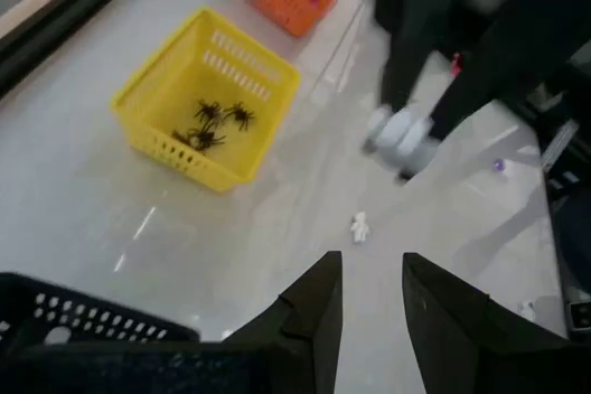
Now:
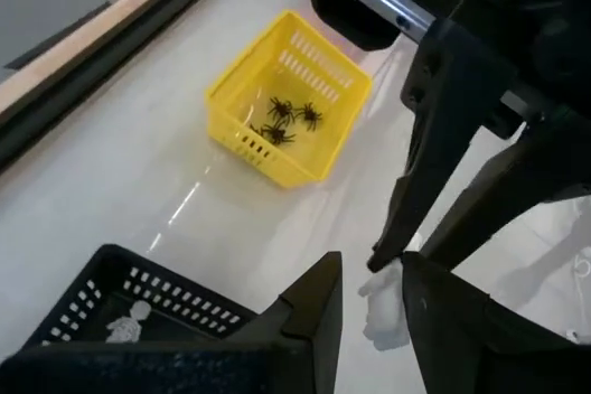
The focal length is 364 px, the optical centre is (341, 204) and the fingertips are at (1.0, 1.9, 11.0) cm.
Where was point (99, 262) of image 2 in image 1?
out of view
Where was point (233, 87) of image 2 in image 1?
[150, 93]
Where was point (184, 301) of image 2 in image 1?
[104, 322]
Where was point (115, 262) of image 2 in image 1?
[14, 292]
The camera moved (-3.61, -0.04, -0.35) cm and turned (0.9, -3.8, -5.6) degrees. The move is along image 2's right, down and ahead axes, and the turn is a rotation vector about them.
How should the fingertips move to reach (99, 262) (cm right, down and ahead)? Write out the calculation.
Match in image 1: out of view, so can't triangulate
Estimated depth ≈ 20.0 cm
Right of the camera ≈ -13.5 cm
Down from the camera ≈ 3.2 cm
Offset = (right, down, depth) − fingertips = (-13.5, 3.2, 20.0) − (1.0, 1.9, 11.0) = (-14.5, 1.3, 9.0) cm
Between the fingers? no
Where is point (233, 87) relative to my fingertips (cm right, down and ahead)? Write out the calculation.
Match in image 1: (150, 93)
Lens distortion: small
Without the rotation = (150, 93) rotated by (-0.9, 3.8, 5.6) degrees = (191, 86)
Disparity in x = 191 − 233 = -42 px
Pixels from centre = 191 − 341 = -150 px
Depth = (focal length × move right − pixels from centre × move ahead) ÷ disparity = (364 × (-3.61) − (-150) × (-0.35)) ÷ (-42) = (-1314.04 − 52.5) ÷ (-42) = -1366.54 ÷ (-42) = 32.5 cm
Right of the camera = (x − centre x) × depth ÷ focal length = (233 − 341) × 32.5 ÷ 364 = -9.6 cm
Down from the camera = (y − centre y) × depth ÷ focal length = (87 − 204) × 32.5 ÷ 364 = -10.4 cm
Offset = (right, down, depth) − fingertips = (-9.6, -10.4, 32.5) − (1.0, 1.9, 11.0) = (-10.6, -12.3, 21.5) cm
Between the fingers? no
